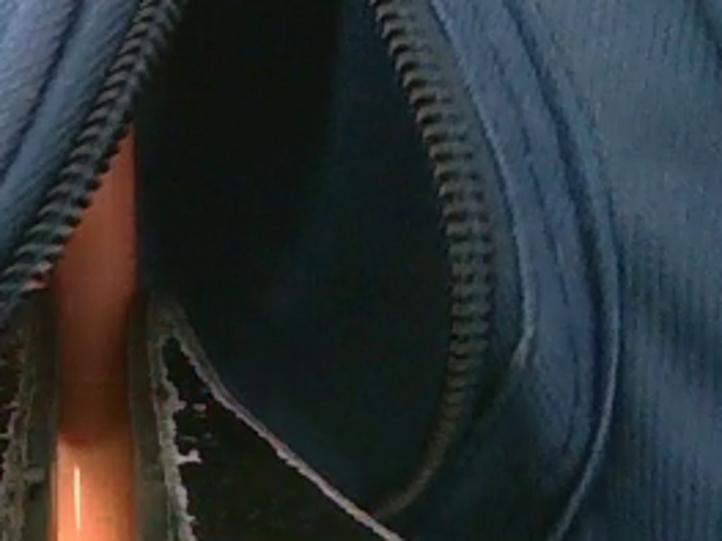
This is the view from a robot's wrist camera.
more remote of the point at <89, 130> and the point at <278, 292> = point at <278, 292>
farther of the point at <575, 424> and the point at <174, 462> = point at <575, 424>
the point at <413, 333> observed depth (metres) = 0.126
lens-to-point at <619, 465> distance (metres) = 0.121
distance from camera to the point at <712, 232> (metres) = 0.121
Euclidean distance the point at <575, 424> to the point at <619, 465> (metres) = 0.007
